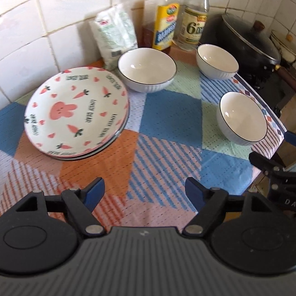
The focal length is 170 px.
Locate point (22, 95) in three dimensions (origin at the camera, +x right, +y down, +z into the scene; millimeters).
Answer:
(-313, -129, 326)

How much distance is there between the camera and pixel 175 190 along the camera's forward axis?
28.7 centimetres

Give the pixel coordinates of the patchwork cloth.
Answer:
(170, 118)

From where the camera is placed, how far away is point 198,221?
67 mm

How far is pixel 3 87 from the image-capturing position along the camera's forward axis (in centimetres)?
26.7

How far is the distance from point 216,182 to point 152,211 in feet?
0.431

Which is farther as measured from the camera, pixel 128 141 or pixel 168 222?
pixel 128 141

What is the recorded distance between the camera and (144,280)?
40 millimetres

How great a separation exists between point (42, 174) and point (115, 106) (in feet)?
0.618

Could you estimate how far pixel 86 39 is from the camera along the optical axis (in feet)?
1.054

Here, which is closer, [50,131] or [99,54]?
[50,131]

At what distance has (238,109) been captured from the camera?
1.096ft

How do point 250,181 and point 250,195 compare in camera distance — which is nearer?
point 250,195

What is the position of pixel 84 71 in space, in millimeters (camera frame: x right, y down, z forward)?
(-134, -161, 318)

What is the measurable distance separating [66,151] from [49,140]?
0.049m

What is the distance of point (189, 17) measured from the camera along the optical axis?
34.8cm

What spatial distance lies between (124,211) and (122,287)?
0.785ft

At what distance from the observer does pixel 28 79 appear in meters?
0.305
